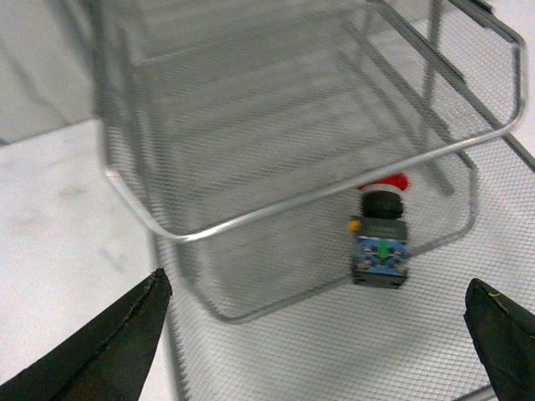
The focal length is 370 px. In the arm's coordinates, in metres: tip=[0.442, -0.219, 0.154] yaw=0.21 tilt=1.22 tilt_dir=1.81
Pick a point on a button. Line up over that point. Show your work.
Button: pixel (382, 239)
Spot straight below the gripper: below the image
Error right in the image: about 0.059 m
Error up in the image: about 0.103 m
Image right, in the arm's axes = (cos(yaw), sin(yaw)) = (cos(0.21), sin(0.21)) = (0.978, 0.208)
Image up, in the arm's axes = (-sin(yaw), cos(yaw)) = (-0.208, 0.978)
Move = error right * image right + error up * image up = 0.059 * (0.978, 0.208) + 0.103 * (-0.208, 0.978) = (0.036, 0.113) m
New position = tip + move = (0.442, -0.219) + (0.036, 0.113) = (0.478, -0.106) m
Distance to move = sqrt(0.036^2 + 0.113^2) = 0.119 m
Lined up before moving (within 0.02 m)? 0.119 >= 0.02, so no
